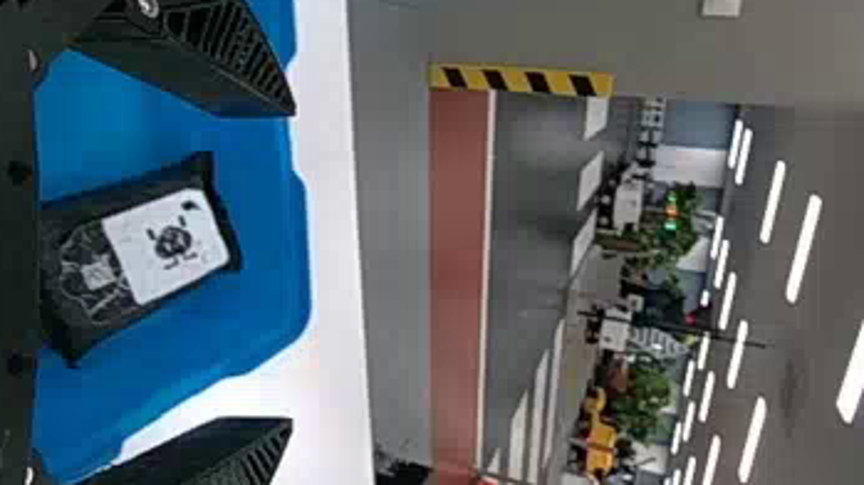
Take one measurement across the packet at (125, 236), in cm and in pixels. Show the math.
Actual span ~ 7.8 cm
Edge pixels: (109, 188), (151, 312)
Span in the image = sqrt((151 - 109)**2 + (312 - 188)**2) = 131 px
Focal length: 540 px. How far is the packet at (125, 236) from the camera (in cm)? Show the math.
Depth = focal length * actual span / span in the image = 540 * 7.8 / 131 = 32.2 cm
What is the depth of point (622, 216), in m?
9.435
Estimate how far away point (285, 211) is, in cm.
38.5
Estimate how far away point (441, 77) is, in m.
2.385
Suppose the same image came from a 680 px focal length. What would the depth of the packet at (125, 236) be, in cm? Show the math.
Depth = focal length * actual span / span in the image = 680 * 7.8 / 131 = 40.5 cm
